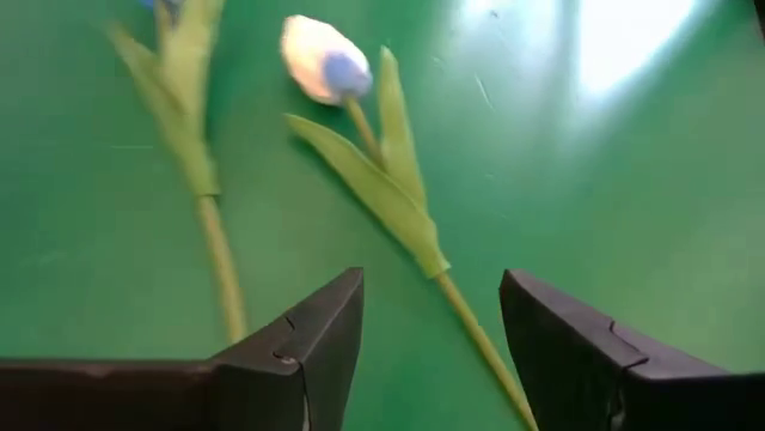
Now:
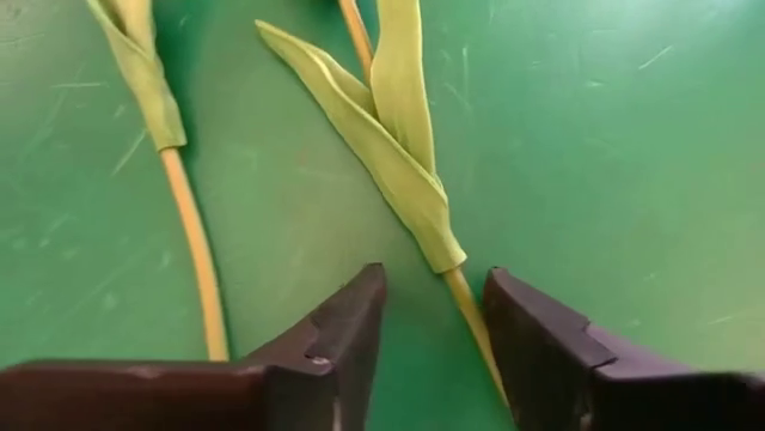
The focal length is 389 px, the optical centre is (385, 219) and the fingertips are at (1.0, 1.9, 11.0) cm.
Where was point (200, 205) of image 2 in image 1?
[228, 237]
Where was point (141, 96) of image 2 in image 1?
[187, 158]
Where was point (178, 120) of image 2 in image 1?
[216, 176]
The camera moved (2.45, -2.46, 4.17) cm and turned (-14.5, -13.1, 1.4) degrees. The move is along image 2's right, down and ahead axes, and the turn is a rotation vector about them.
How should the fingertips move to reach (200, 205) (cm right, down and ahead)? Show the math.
Match in image 1: (228, 237)
Lens distortion: small
Without the rotation = (228, 237) rotated by (14.5, 13.1, -1.4) degrees = (322, 142)
Parallax in x = 322 - 200 = 122 px
Pixels from centre = 322 - 385 = -63 px
Depth = (focal length * move right - pixels from centre * move ahead) / parallax = (389 * 2.45 - (-63) * 4.17) / 122 = (953.05 - (-262.71)) / 122 = 1215.76 / 122 = 10.0 cm
Right of the camera = (x - centre x) * depth / focal length = (200 - 385) * 10.0 / 389 = -4.8 cm
Down from the camera = (y - centre y) * depth / focal length = (205 - 219) * 10.0 / 389 = -0.4 cm
From the fingertips = (right, down, depth) - fingertips = (-4.8, -0.4, 10.0) - (1.0, 1.9, 11.0) = (-5.8, -2.3, -1.0) cm
Would the fingertips close on that exact spot? no
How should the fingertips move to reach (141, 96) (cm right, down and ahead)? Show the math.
Match in image 1: (187, 158)
Lens distortion: small
Without the rotation = (187, 158) rotated by (14.5, 13.1, -1.4) degrees = (277, 64)
Parallax in x = 277 - 141 = 136 px
Pixels from centre = 277 - 385 = -108 px
Depth = (focal length * move right - pixels from centre * move ahead) / parallax = (389 * 2.45 - (-108) * 4.17) / 136 = (953.05 - (-450.36)) / 136 = 1403.41 / 136 = 10.3 cm
Right of the camera = (x - centre x) * depth / focal length = (141 - 385) * 10.3 / 389 = -6.5 cm
Down from the camera = (y - centre y) * depth / focal length = (96 - 219) * 10.3 / 389 = -3.3 cm
From the fingertips = (right, down, depth) - fingertips = (-6.5, -3.3, 10.3) - (1.0, 1.9, 11.0) = (-7.5, -5.2, -0.7) cm
Would the fingertips close on that exact spot? no
